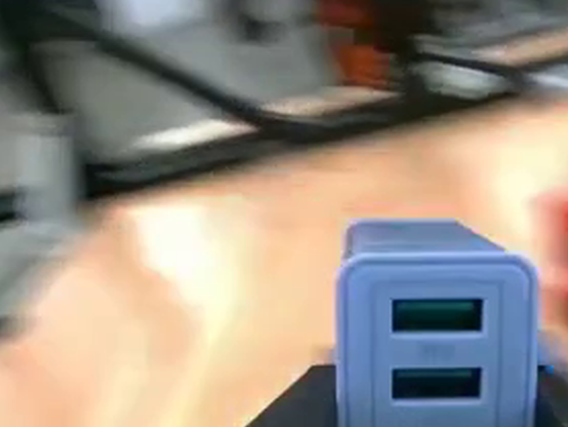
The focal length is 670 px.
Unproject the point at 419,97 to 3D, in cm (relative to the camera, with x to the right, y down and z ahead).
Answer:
(13.6, -11.4, 66.3)

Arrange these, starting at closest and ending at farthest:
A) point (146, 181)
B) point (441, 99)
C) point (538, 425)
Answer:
point (538, 425) → point (441, 99) → point (146, 181)

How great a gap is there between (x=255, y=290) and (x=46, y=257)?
0.281 m

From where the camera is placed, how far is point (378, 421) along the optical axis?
86 mm

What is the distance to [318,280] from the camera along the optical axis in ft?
1.531

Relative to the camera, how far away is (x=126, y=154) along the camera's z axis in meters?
0.798

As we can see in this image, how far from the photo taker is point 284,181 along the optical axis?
649mm

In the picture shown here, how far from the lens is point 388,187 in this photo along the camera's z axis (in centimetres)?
56.3

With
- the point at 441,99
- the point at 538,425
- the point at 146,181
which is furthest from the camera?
the point at 146,181

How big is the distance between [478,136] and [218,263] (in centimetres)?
26.1

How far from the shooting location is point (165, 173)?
734 millimetres

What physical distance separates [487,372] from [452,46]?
0.642 metres

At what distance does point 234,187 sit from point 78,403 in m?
0.296

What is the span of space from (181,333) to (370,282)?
15.50 inches

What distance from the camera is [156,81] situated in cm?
68.9

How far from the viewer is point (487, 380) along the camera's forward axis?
0.276 ft

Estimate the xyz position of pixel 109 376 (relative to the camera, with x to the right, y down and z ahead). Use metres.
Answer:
(-0.114, 0.109, 0.445)

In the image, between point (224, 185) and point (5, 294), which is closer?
point (5, 294)

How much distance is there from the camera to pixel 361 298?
8.5cm

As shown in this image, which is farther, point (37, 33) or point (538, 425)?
point (37, 33)

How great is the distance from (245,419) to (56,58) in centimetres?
47.6

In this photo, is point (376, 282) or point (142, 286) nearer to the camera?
point (376, 282)

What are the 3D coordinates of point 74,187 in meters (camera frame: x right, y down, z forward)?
(-0.221, -0.025, 0.743)
